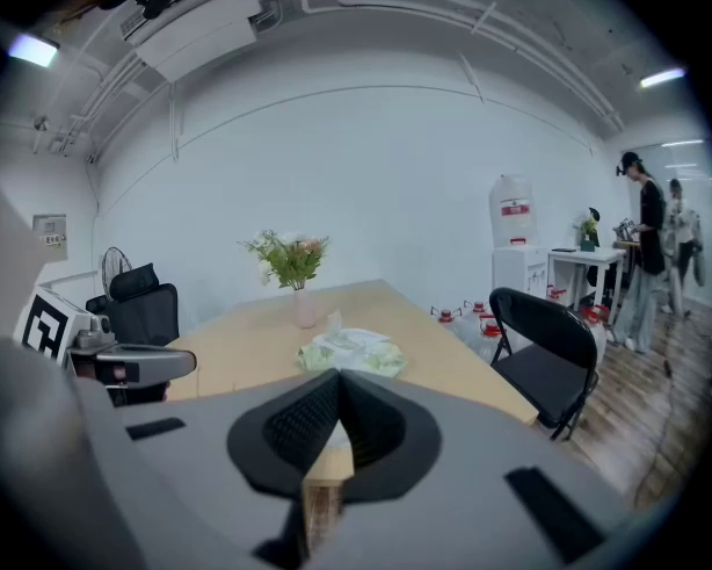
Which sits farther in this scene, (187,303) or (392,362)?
(187,303)

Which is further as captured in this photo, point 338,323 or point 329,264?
point 329,264

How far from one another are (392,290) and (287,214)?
77.0 centimetres

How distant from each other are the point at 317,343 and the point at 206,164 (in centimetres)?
150.2

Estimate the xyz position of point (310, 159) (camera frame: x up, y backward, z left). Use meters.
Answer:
(0.774, -0.919, 0.273)

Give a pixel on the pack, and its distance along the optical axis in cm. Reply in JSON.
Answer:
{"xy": [353, 358], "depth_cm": 24.2}

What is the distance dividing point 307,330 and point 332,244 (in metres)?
0.648

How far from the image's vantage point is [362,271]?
3.519 ft

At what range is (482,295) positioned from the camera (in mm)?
1146

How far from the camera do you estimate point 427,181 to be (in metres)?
0.982

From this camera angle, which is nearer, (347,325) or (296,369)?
(296,369)

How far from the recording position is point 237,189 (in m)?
0.919

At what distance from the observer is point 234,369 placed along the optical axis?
13.01 inches

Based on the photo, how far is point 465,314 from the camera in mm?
998

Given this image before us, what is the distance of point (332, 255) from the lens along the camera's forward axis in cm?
104.4

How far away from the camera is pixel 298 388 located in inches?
3.31

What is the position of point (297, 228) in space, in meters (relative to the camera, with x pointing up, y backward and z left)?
(0.347, -1.000, 0.354)

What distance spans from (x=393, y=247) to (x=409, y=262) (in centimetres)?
14.2
